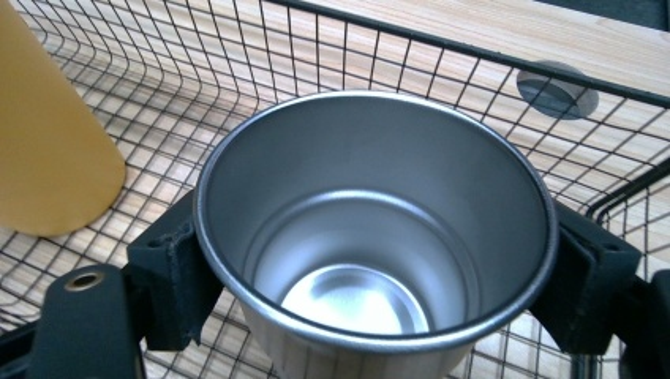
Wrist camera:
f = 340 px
Give me the direct distance from the surface at (103,280) to the steel cup at (372,237). Use meters. Answer: ~0.079 m
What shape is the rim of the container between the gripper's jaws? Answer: Its rim is round.
In this picture, how far from the camera is the steel cup at (372,237) in meters? Answer: ~0.119 m
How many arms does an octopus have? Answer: An octopus has eight arms.
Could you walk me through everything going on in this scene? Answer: A shiny metal cup sits between the dark jaws of a gripper, with its open top facing the camera so you can see that it's empty. Around it is a black wire basket resting on a pale wood-grain surface. A smooth yellow-orange object stands in the basket on the left.
Give the depth of the surface at (103,280) relative to the camera. Use meters. Answer: ~0.060 m
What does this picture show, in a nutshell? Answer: It shows an empty silver metal cup between black gripper jaws, above a black wire basket on a light wooden surface.
